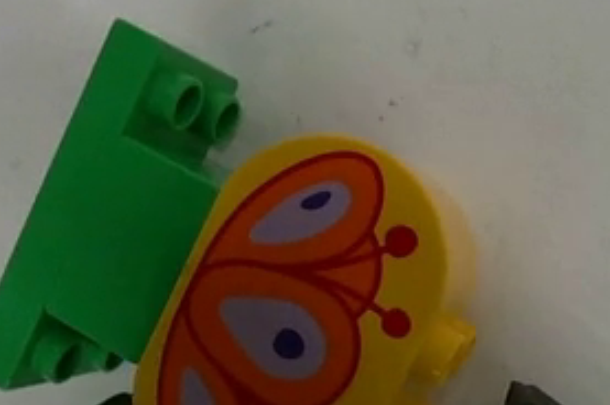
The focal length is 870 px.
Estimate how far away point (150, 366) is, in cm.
13.5
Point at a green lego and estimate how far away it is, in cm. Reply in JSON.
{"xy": [100, 236], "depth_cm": 13.8}
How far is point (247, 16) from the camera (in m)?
0.163
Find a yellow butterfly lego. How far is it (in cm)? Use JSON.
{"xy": [287, 335], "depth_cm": 12.9}
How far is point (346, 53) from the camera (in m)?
0.158
